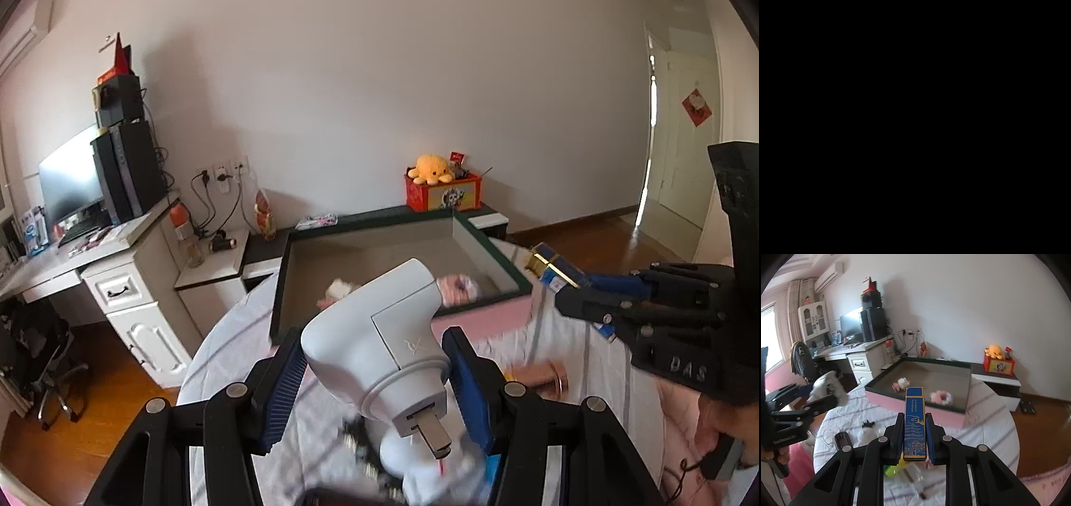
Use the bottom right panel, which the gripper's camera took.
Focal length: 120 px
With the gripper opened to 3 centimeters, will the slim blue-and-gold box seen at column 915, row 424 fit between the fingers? Yes
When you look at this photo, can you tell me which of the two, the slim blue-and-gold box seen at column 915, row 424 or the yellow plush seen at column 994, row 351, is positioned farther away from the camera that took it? The yellow plush
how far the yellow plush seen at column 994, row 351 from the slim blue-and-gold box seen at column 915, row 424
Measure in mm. Approx. 1177 millimeters
